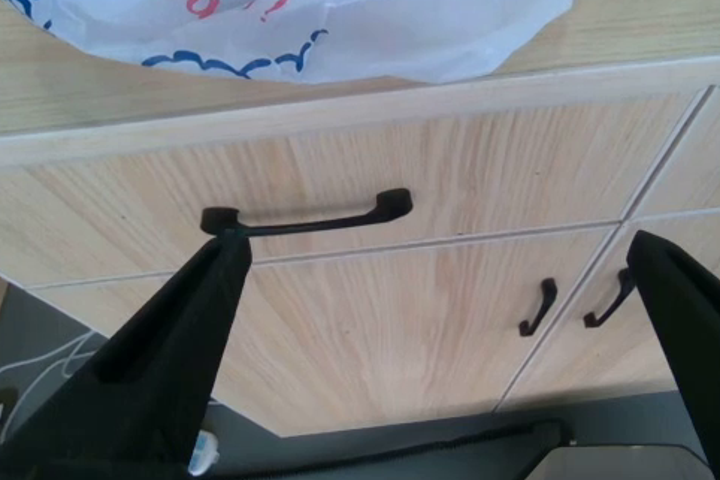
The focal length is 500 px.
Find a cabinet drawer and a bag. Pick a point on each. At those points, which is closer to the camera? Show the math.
Cabinet drawer: pixel (375, 340), depth ≈ 53.8 cm
Bag: pixel (296, 33), depth ≈ 18.7 cm
Comparison: 18.7 < 53.8
Answer: bag
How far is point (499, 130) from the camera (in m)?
0.269
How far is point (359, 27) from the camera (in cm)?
19.6
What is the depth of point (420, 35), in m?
0.201
